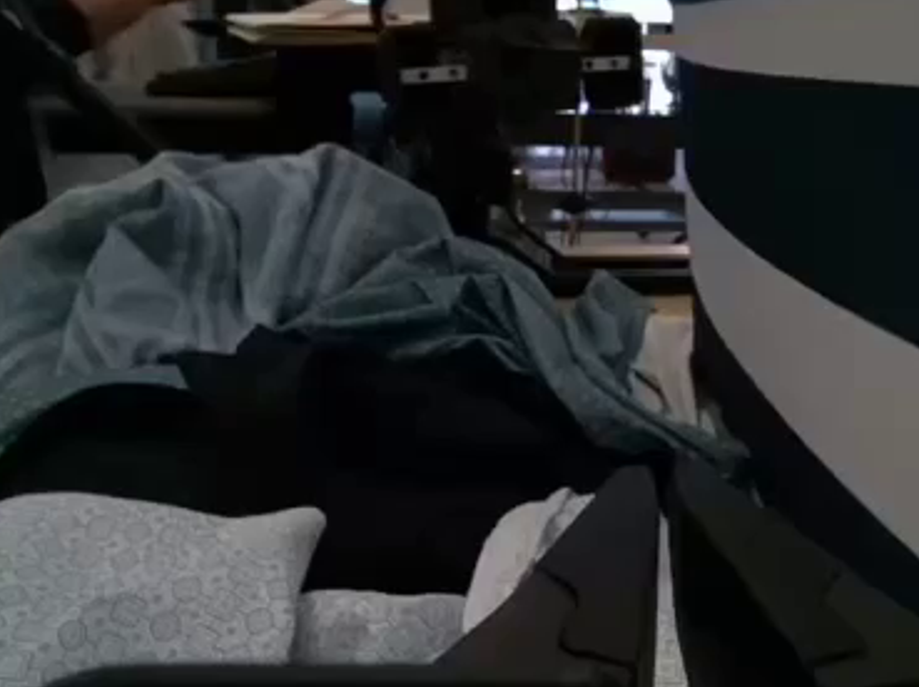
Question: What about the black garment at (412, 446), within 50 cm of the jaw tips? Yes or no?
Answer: yes

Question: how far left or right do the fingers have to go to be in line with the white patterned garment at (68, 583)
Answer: left 15.2 cm

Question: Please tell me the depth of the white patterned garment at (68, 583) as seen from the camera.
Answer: 22.2 cm

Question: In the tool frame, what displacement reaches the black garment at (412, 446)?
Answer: left 7.6 cm, then down 8.6 cm, then forward 18.9 cm

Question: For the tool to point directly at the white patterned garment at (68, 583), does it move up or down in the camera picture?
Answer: down

